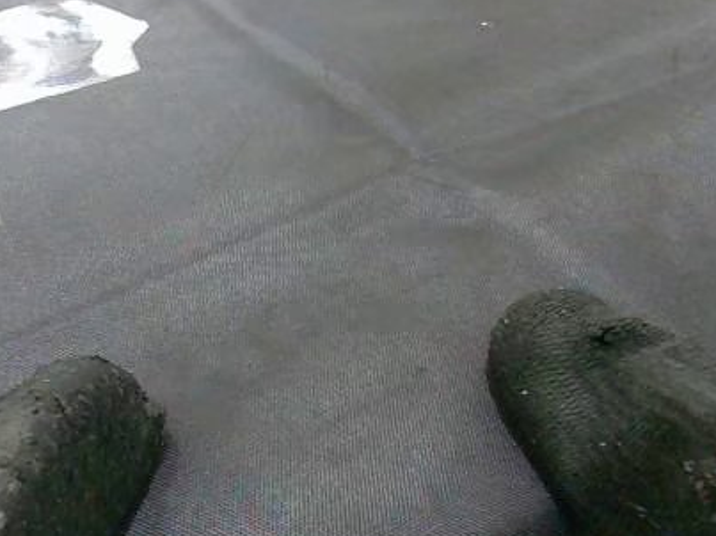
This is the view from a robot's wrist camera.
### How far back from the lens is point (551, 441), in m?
about 0.089m

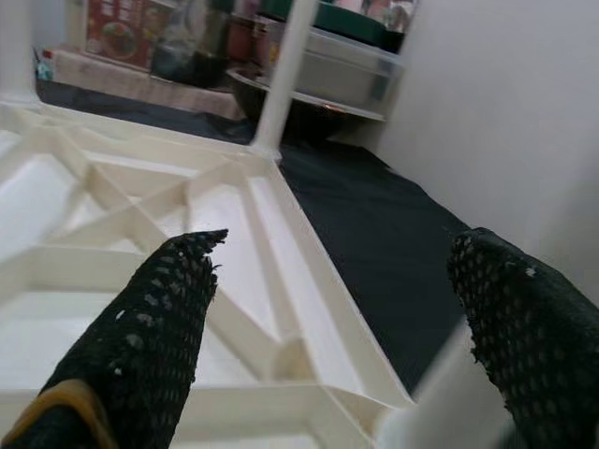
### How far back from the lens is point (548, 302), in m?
about 0.068m

